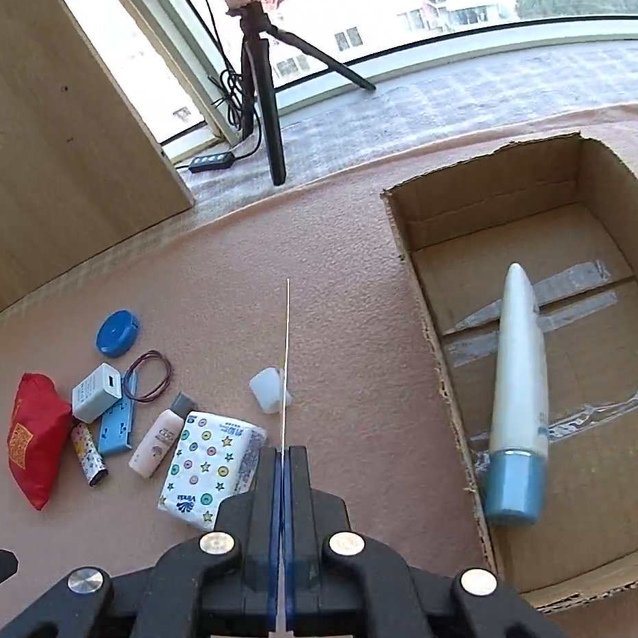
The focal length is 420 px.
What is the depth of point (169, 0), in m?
0.342
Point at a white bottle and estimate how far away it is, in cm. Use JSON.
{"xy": [167, 426], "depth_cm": 30.5}
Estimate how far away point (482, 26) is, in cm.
39.4
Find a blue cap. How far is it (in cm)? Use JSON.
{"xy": [117, 334], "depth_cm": 39.1}
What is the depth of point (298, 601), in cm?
6.7
